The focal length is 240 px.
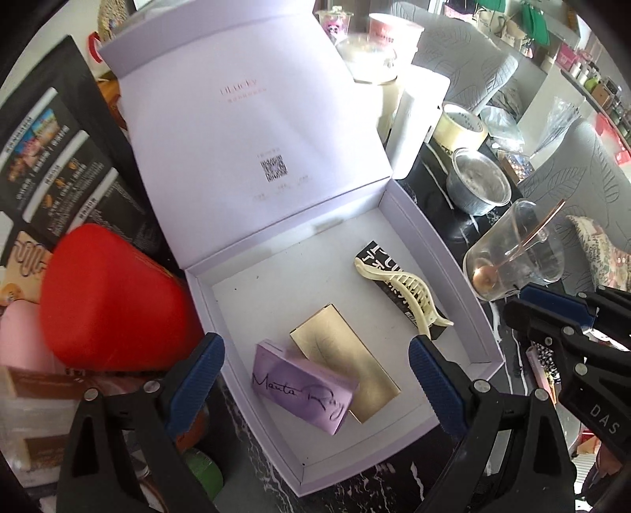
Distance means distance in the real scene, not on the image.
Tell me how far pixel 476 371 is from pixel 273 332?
214 mm

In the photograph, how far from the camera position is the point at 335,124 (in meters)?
0.198

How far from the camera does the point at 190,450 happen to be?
0.169 meters

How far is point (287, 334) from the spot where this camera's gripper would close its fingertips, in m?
0.107

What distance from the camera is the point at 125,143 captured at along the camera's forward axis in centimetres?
14.2

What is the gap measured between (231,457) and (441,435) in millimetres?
227

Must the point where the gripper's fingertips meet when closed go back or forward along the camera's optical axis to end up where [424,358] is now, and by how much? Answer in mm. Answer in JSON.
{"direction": "back", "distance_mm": 39}

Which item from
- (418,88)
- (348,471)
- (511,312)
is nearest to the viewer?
(511,312)

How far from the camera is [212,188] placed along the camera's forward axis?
0.184 meters

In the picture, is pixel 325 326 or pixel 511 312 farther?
pixel 325 326

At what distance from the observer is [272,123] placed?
0.184 meters

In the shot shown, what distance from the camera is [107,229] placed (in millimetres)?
115

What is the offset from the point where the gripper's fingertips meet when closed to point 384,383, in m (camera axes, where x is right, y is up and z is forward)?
(0.058, -0.062, 0.048)

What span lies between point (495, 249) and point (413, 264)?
0.094m

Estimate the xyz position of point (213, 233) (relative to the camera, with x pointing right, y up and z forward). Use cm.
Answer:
(-8.6, 2.9, 19.2)

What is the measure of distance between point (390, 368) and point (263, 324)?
0.134 meters

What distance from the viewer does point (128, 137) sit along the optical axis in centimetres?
14.9

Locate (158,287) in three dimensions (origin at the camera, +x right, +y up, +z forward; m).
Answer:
(-0.116, -0.015, 0.153)

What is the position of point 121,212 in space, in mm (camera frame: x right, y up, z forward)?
(-176, 50, 165)

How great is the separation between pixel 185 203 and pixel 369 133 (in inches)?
7.23

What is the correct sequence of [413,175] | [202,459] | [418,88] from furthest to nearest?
[413,175] > [418,88] > [202,459]

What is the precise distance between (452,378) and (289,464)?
0.175 metres

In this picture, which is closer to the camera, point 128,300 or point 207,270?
point 128,300

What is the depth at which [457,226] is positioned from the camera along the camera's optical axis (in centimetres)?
27.7

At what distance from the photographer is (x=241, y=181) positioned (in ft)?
0.620

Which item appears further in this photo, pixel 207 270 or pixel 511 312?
pixel 207 270

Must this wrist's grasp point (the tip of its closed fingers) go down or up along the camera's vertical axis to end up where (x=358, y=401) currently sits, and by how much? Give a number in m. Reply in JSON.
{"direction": "down", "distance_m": 0.075}
